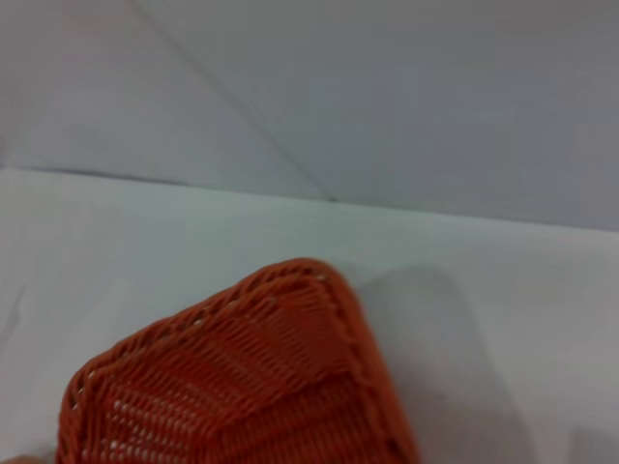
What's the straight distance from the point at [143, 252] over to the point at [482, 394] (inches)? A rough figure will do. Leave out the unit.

13

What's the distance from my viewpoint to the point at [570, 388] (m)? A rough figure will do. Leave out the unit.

0.31

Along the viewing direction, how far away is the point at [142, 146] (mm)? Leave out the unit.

493

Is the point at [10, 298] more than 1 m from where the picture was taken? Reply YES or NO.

NO

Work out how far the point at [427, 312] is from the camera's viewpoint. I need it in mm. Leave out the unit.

369

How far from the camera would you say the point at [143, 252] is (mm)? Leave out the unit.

540

